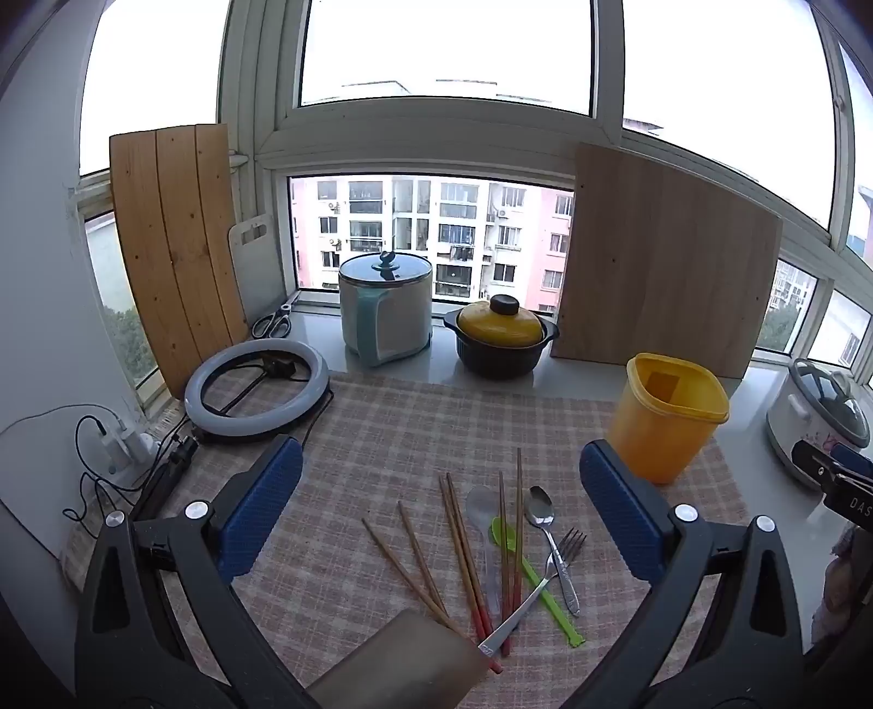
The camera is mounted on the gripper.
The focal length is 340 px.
(1) Between saying the empty yellow tub seen at <666, 415> is on the photo's right and saying it is on the photo's left, which is the mistake, the first or the second?
Solution: the second
(2) Sweeping sideways from the photo's centre, which direction gets you to the edge without ever passing the empty yellow tub seen at <666, 415>, right or left?
Solution: left
